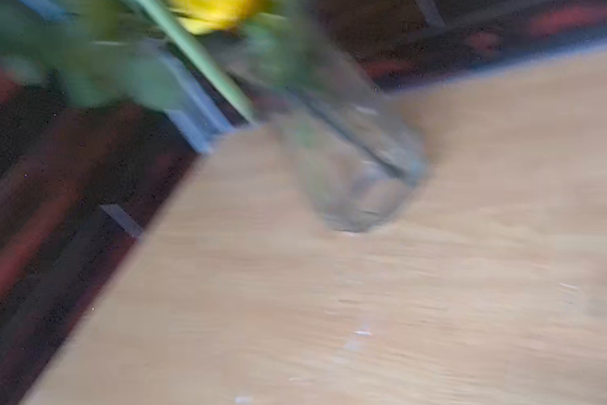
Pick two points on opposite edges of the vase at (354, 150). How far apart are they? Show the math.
Real size ≈ 14.0 cm
Endpoints: (303, 64), (393, 216)
Size in the image = sqrt((393 - 303)^2 + (216 - 64)^2) = 177 px
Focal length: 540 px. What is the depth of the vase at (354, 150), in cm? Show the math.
Depth = focal length * real size / size in the image = 540 * 14.0 / 177 = 42.7 cm
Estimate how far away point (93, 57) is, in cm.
35.4
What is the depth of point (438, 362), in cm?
35.5
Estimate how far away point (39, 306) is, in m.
0.707
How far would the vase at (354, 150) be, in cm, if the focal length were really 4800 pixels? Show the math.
Depth = focal length * real size / size in the image = 4800 * 14.0 / 177 = 379.7 cm
